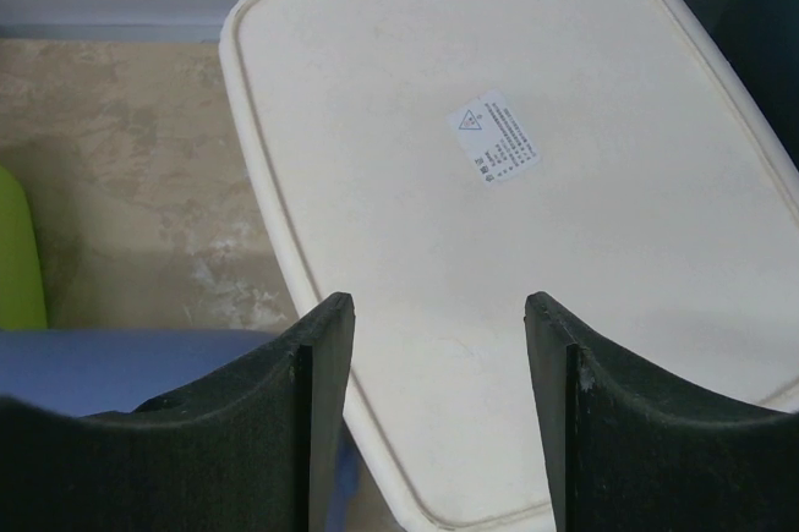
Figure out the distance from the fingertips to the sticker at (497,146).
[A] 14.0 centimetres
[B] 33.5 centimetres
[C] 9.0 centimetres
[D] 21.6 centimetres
A
